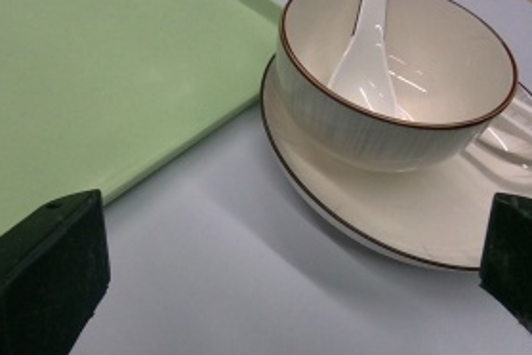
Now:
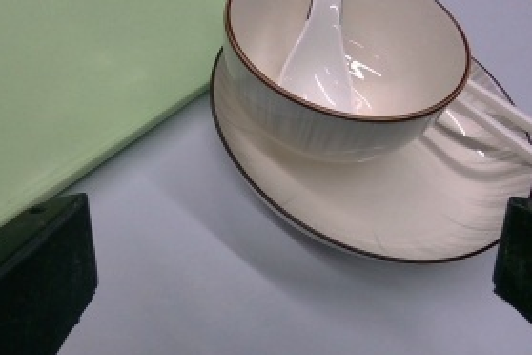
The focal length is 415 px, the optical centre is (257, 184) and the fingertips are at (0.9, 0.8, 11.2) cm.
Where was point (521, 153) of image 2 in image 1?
out of view
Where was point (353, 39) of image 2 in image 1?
[397, 56]
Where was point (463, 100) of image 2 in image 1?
[507, 116]
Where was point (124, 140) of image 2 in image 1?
[176, 149]
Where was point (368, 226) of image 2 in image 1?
[417, 235]
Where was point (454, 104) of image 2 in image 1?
[498, 119]
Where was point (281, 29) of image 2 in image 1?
[326, 46]
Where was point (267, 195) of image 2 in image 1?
[320, 201]
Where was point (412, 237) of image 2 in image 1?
[460, 246]
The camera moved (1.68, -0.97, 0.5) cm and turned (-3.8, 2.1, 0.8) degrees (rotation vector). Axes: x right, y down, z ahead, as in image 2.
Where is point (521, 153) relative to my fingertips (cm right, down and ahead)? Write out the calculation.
In image 1: out of view, so can't triangulate
Estimated depth ~ 22.0 cm
Right of the camera = (x - centre x) * depth / focal length = (521 - 257) * 22.0 / 415 = 14.0 cm
Down from the camera = (y - centre y) * depth / focal length = (153 - 184) * 22.0 / 415 = -1.6 cm
From the fingertips = (right, down, depth) - fingertips = (14.0, -1.6, 22.0) - (0.9, 0.8, 11.2) = (13.1, -2.4, 10.8) cm
Between the fingers? no
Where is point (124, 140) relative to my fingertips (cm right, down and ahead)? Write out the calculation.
In image 1: (176, 149)
Lens distortion: small
Corrected for the turn = (176, 149) rotated by (3.8, -2.1, -0.8) degrees = (159, 122)
Shift in x = 159 - 124 = 35 px
Pixels from centre = 159 - 257 = -98 px
Depth = (focal length * move right - pixels from centre * move ahead) / shift = (415 * 1.68 - (-98) * 0.5) / 35 = (697.2 - (-49)) / 35 = 746.2 / 35 = 21.3 cm
Right of the camera = (x - centre x) * depth / focal length = (124 - 257) * 21.3 / 415 = -6.8 cm
Down from the camera = (y - centre y) * depth / focal length = (140 - 184) * 21.3 / 415 = -2.3 cm
From the fingertips = (right, down, depth) - fingertips = (-6.8, -2.3, 21.3) - (0.9, 0.8, 11.2) = (-7.7, -3.1, 10.1) cm
Between the fingers? no
